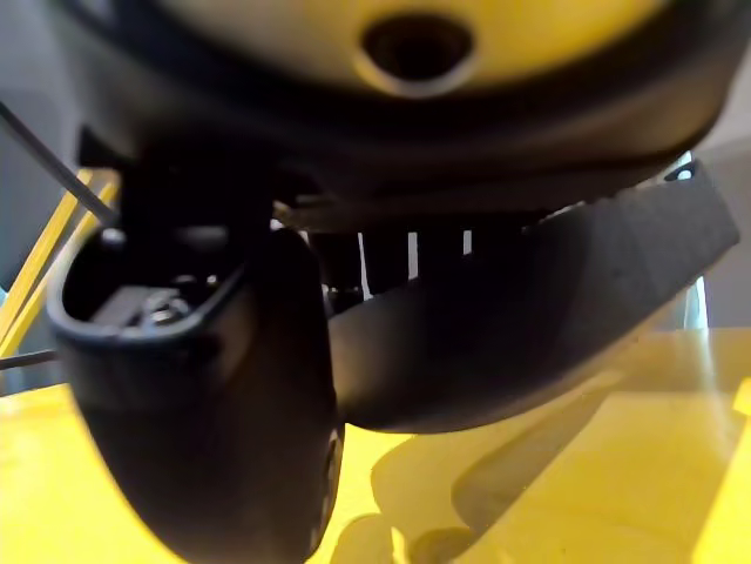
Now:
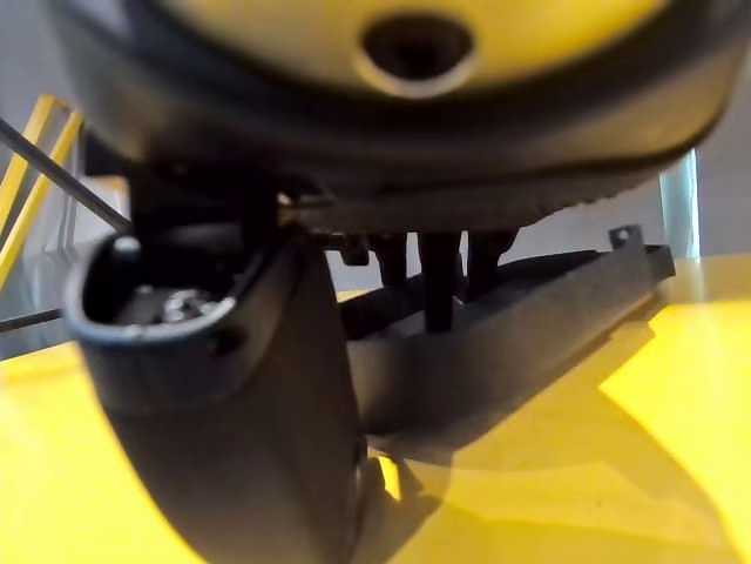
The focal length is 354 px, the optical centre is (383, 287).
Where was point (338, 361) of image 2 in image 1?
on the gripper
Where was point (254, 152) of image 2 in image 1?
on the gripper
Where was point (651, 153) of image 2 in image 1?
on the gripper
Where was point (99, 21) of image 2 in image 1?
on the gripper
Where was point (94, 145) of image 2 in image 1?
on the gripper
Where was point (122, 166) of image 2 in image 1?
on the gripper
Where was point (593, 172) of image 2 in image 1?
on the gripper
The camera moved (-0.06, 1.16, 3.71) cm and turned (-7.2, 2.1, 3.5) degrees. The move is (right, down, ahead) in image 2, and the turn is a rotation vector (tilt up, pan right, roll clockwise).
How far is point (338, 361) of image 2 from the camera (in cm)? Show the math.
In image 1: it moves with the camera, so can't triangulate
Estimated depth ~ 6.8 cm
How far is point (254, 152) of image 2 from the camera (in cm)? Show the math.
In image 1: it moves with the camera, so can't triangulate
Estimated depth ~ 5.0 cm
